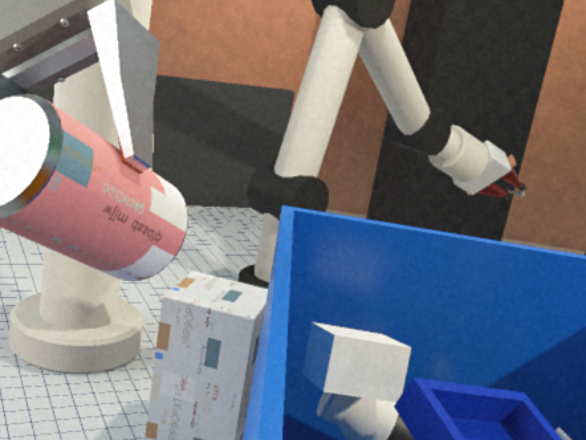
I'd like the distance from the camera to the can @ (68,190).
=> 38.6 centimetres, roughly.
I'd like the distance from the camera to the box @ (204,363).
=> 62.2 centimetres, roughly.
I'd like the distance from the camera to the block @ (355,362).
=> 48.7 centimetres, roughly.
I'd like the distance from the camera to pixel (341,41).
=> 88.2 centimetres, roughly.
